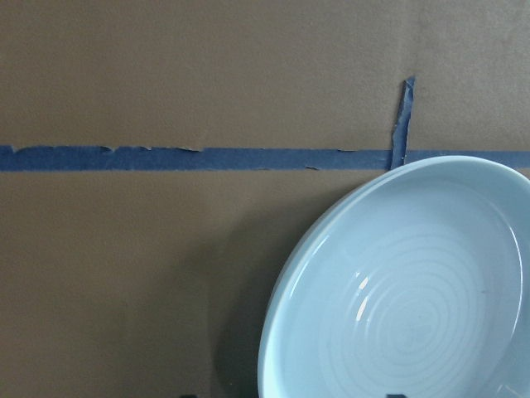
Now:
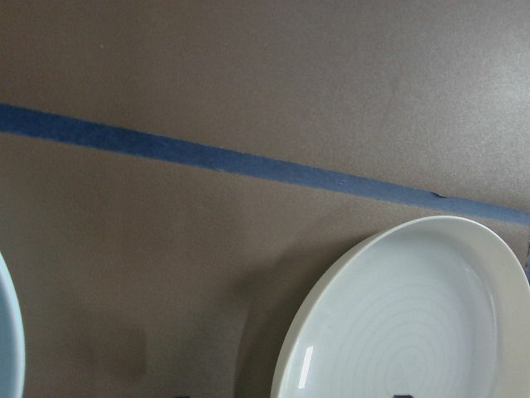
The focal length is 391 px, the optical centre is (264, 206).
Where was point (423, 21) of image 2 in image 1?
out of view
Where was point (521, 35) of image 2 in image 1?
out of view
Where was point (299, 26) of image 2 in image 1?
out of view
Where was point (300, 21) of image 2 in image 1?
out of view
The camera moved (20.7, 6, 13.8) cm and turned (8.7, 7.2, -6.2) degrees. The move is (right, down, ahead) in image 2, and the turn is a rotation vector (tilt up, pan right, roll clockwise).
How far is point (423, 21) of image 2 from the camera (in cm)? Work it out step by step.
Same point in image 1: out of view, so can't triangulate
Estimated depth ≈ 20.4 cm
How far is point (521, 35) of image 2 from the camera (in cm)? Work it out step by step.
Same point in image 1: out of view, so can't triangulate
Estimated depth ≈ 23.6 cm
